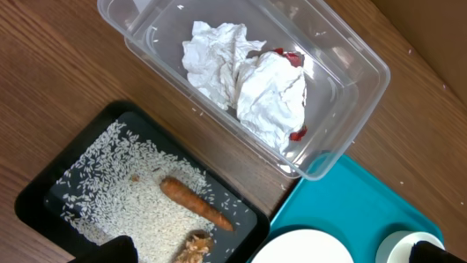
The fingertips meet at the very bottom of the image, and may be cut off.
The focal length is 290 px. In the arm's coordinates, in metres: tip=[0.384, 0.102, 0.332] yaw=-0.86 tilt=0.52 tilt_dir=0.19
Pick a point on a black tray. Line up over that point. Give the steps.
Black tray: pixel (37, 208)
Spot straight below the gripper: (209, 172)
Gap right in the picture ≈ -0.214 m
Gap up in the picture ≈ -0.045 m
Picture right, in the arm's axes = (cos(yaw), sin(yaw)) = (cos(-0.86), sin(-0.86)) = (0.652, -0.758)
Picture up, in the arm's axes = (-sin(yaw), cos(yaw)) = (0.758, 0.652)
Move = gap right × picture right + gap up × picture up = -0.214 × (0.652, -0.758) + (-0.045) × (0.758, 0.652) = (-0.174, 0.133) m
Target = tip + move = (0.384, 0.102) + (-0.174, 0.133) = (0.210, 0.235) m
Length of the move = √((-0.174)² + 0.133²) = 0.219 m
Lined up to begin with (within 0.02 m)? 0.219 ≥ 0.02, so no
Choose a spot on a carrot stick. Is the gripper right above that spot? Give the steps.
Carrot stick: pixel (178, 192)
Spot straight below the gripper: (209, 172)
Gap right in the picture ≈ -0.042 m
Gap up in the picture ≈ -0.026 m
Picture right, in the arm's axes = (cos(yaw), sin(yaw)) = (cos(-0.86), sin(-0.86)) = (0.652, -0.758)
Picture up, in the arm's axes = (-sin(yaw), cos(yaw)) = (0.758, 0.652)
Move = gap right × picture right + gap up × picture up = -0.042 × (0.652, -0.758) + (-0.026) × (0.758, 0.652) = (-0.047, 0.015) m
Target = tip + move = (0.384, 0.102) + (-0.047, 0.015) = (0.337, 0.117) m
Length of the move = √((-0.047)² + 0.015²) = 0.049 m
Lined up (within 0.02 m)? 0.049 ≥ 0.02, so no
